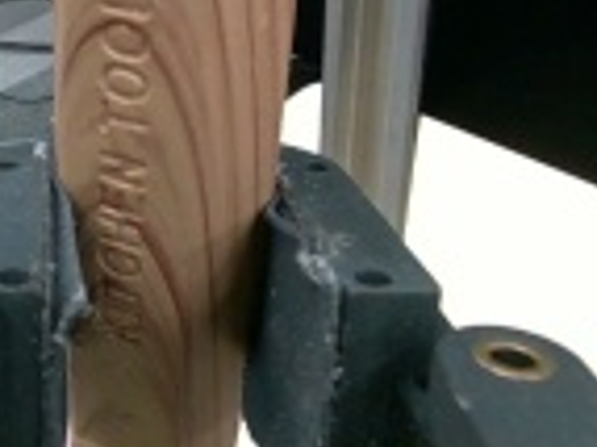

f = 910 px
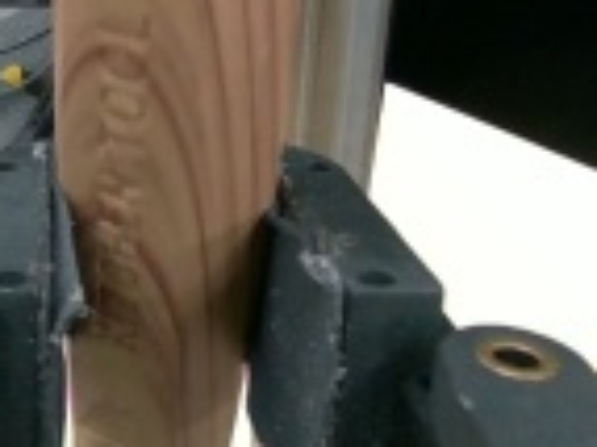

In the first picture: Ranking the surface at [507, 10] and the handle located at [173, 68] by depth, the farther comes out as the surface at [507, 10].
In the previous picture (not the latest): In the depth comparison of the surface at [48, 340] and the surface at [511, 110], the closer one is the surface at [48, 340].
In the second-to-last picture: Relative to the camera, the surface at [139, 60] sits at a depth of 0.086 metres.
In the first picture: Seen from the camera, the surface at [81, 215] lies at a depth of 0.092 metres.
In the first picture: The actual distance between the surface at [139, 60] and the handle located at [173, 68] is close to 0.003 metres.
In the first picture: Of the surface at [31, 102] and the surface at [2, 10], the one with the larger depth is the surface at [2, 10].
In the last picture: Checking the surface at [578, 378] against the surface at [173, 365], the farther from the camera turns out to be the surface at [173, 365].
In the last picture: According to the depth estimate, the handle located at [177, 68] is 0.088 metres from the camera.
